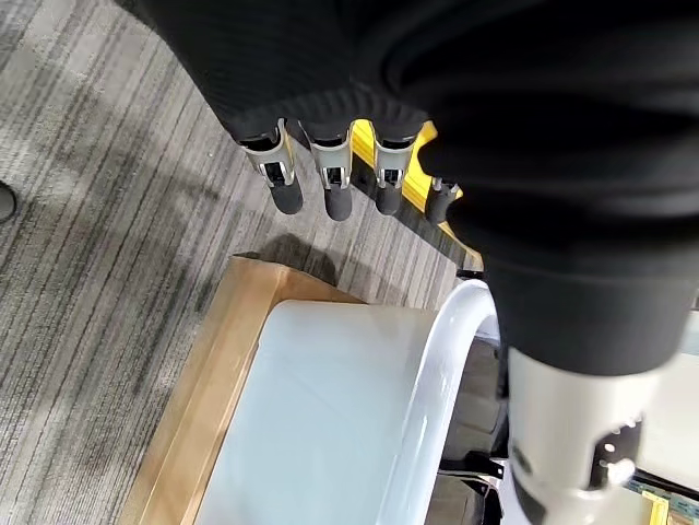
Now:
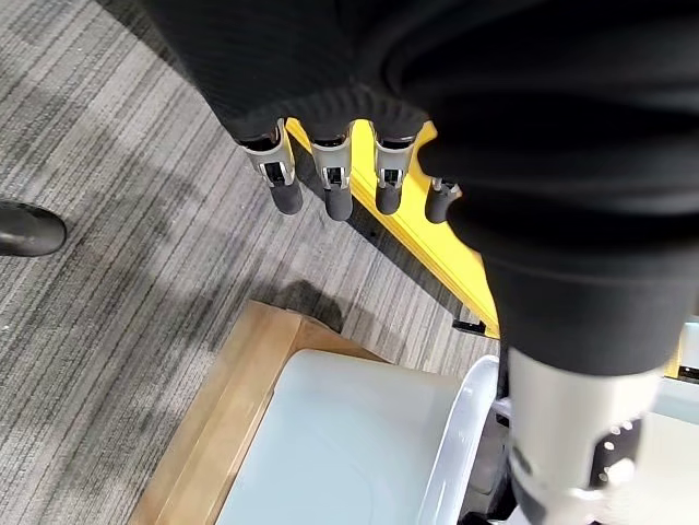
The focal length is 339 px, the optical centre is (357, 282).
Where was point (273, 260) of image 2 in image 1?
[253, 213]
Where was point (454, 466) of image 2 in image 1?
[435, 399]
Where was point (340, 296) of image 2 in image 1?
[332, 249]
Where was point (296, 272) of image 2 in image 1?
[281, 226]
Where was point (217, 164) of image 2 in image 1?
[174, 107]
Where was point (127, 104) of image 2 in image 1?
[63, 42]
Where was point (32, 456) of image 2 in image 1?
[22, 424]
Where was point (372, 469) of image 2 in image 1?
[353, 411]
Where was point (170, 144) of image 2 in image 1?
[119, 86]
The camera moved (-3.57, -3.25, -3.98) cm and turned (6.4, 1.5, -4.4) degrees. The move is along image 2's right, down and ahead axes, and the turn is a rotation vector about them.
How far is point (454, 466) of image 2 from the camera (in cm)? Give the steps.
In image 1: (435, 399)
Lens distortion: small
Corrected for the turn = (435, 399) rotated by (-6.4, -1.5, 4.4) degrees = (418, 448)
Disparity in x = 418 - 454 = -36 px
Pixels from centre = 418 - 357 = 61 px
Depth = (focal length * move right - pixels from centre * move ahead) / disparity = (339 * (-3.57) - 61 * (-3.98)) / (-36) = (-1210.23 - (-242.78)) / (-36) = -967.45 / (-36) = 26.9 cm
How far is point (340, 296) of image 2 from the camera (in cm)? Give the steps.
In image 1: (332, 249)
Lens distortion: small
Corrected for the turn = (332, 249) rotated by (-6.4, -1.5, 4.4) degrees = (324, 285)
Disparity in x = 324 - 340 = -16 px
Pixels from centre = 324 - 357 = -33 px
Depth = (focal length * move right - pixels from centre * move ahead) / disparity = (339 * (-3.57) - (-33) * (-3.98)) / (-16) = (-1210.23 - 131.34) / (-16) = -1341.57 / (-16) = 83.8 cm
